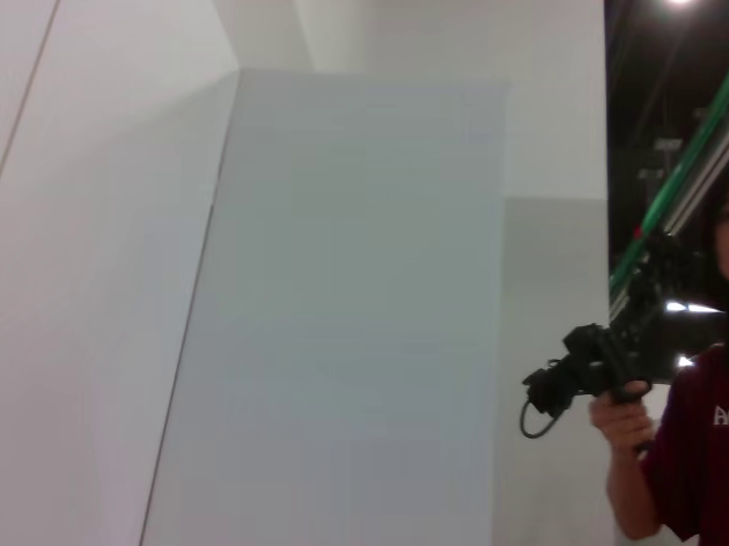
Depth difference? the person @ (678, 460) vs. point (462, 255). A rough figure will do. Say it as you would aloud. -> Twenty-five centimetres
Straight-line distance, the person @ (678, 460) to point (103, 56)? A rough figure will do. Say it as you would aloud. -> One hundred five centimetres
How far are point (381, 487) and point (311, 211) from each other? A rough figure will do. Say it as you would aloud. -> Thirty-seven centimetres
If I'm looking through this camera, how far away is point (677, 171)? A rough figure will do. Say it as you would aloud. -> Four hundred fifty-one centimetres
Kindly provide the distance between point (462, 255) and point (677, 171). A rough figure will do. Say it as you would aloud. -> Four hundred eight centimetres
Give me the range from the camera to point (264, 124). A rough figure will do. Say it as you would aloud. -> Ninety-nine centimetres
